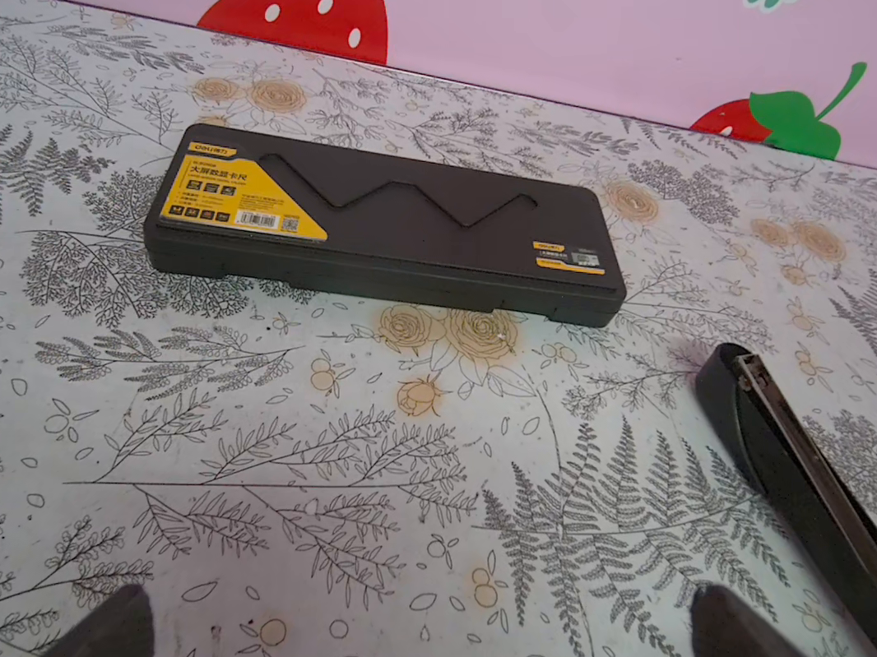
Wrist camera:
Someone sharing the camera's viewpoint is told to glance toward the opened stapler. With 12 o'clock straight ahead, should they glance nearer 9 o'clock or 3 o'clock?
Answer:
3 o'clock
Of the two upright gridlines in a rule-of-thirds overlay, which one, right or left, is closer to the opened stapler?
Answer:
right
